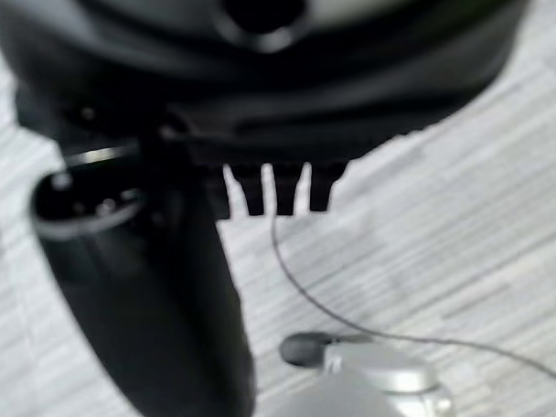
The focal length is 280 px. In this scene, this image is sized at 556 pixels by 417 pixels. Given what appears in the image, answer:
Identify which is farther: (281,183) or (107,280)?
(281,183)

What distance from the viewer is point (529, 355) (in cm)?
49.1

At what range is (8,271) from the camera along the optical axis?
0.946 meters

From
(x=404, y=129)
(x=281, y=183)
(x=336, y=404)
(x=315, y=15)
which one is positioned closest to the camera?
(x=315, y=15)

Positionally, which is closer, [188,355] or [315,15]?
[315,15]

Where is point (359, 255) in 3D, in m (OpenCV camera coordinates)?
(0.173, 0.100, 0.575)

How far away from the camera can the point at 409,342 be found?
21.27 inches

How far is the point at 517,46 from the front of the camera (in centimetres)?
57.0

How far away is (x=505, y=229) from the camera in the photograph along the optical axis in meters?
0.529

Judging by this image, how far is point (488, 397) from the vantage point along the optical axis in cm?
49.8

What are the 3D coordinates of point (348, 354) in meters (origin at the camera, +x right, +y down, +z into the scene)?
(0.102, 0.211, 0.390)

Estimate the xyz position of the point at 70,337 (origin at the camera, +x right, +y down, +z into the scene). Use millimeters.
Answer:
(-593, 371, 785)

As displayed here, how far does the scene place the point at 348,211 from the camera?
59.3 cm

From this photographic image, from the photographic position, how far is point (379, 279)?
0.561 m

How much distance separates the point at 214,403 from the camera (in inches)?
2.96

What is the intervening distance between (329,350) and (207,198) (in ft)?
1.460

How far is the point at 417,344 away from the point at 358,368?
287mm

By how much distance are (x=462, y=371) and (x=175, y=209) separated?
0.669 m

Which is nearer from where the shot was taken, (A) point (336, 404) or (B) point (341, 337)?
(A) point (336, 404)

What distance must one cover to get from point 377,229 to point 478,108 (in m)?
0.330

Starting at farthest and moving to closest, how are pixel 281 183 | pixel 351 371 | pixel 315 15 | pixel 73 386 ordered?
1. pixel 73 386
2. pixel 351 371
3. pixel 281 183
4. pixel 315 15

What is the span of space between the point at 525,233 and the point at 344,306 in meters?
0.377

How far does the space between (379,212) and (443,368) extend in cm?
32.8
